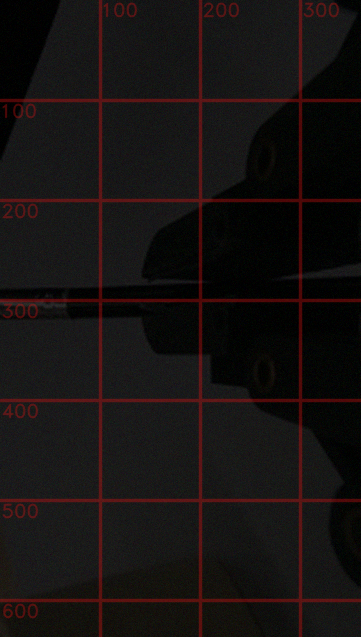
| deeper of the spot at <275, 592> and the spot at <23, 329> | the spot at <23, 329> |
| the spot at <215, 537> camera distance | 9.1 inches |
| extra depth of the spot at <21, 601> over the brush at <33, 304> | 2.4 inches |
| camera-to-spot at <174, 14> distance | 12.1 inches |
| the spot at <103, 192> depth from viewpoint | 13.5 inches |
